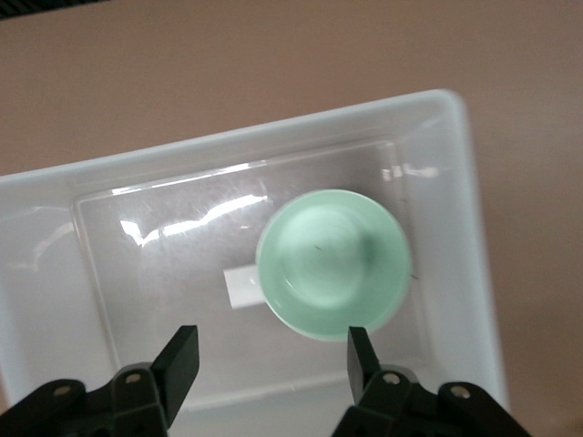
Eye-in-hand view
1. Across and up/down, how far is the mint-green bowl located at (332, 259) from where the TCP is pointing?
right 1.8 inches, up 0.5 inches
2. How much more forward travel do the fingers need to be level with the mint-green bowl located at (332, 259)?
around 6.5 inches
